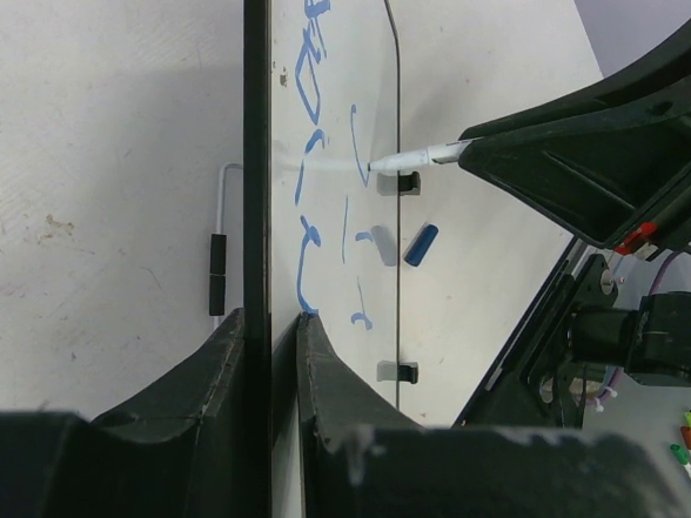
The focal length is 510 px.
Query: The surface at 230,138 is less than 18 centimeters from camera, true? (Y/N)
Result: N.
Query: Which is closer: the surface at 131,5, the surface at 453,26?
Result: surface at 131,5
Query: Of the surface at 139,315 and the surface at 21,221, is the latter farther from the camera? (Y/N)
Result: N.
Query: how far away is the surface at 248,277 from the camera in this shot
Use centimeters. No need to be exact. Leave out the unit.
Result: 11
